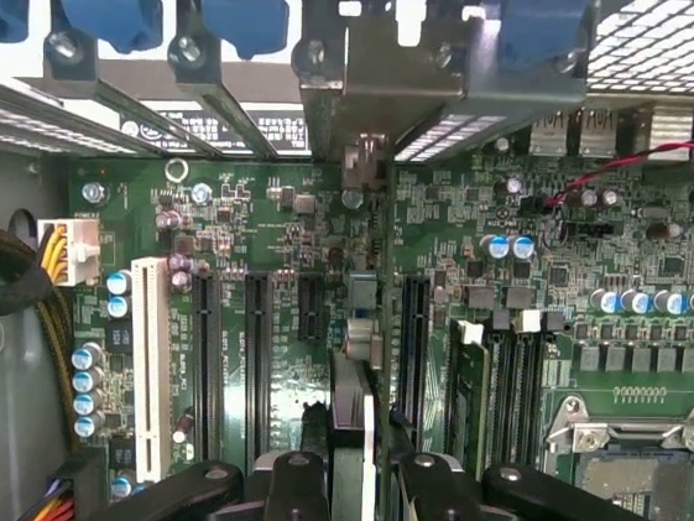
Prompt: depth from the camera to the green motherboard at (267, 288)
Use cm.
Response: That's 19.1 cm.

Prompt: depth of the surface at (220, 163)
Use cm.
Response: That's 18.6 cm.

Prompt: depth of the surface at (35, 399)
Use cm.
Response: That's 17.5 cm.

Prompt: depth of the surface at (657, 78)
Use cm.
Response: That's 14.0 cm.

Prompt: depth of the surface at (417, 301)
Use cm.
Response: That's 19.1 cm.

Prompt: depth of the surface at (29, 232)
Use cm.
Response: That's 17.2 cm.

